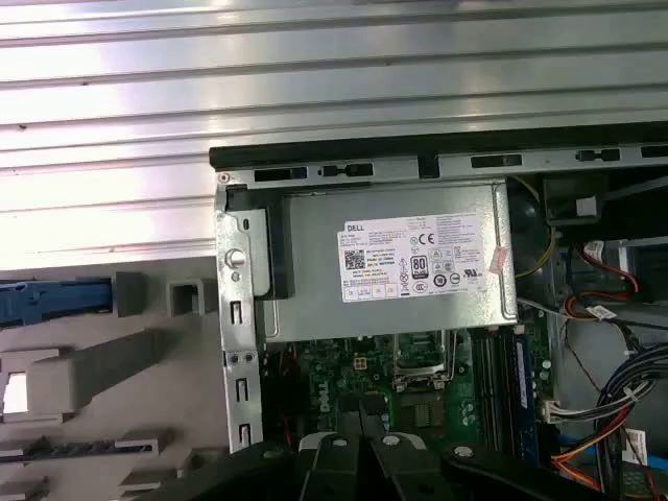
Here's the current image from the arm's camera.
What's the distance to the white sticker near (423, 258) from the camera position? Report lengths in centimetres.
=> 22.0
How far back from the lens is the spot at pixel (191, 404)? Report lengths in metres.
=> 0.363
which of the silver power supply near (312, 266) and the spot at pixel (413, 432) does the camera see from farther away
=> spot at pixel (413, 432)
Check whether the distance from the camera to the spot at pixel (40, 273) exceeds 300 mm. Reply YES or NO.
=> YES
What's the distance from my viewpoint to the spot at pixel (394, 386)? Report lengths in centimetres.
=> 35.2
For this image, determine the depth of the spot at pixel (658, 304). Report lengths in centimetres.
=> 28.4
